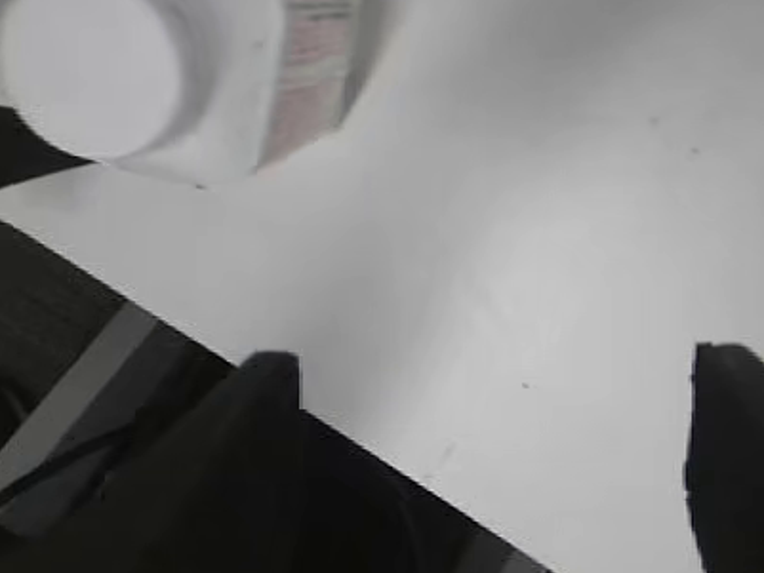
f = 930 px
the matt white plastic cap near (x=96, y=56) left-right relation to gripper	left
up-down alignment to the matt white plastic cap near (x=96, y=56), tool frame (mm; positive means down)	-26
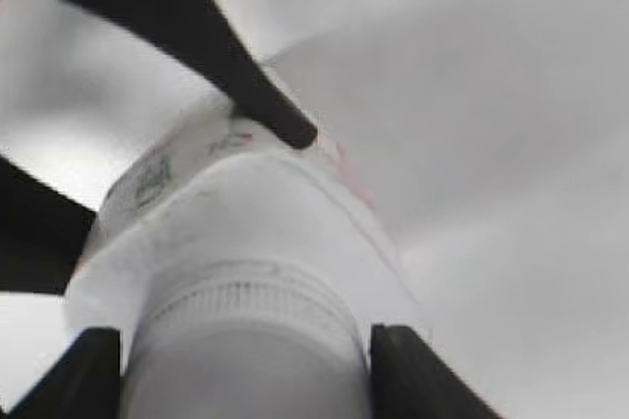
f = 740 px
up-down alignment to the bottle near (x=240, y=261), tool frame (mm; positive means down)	-18
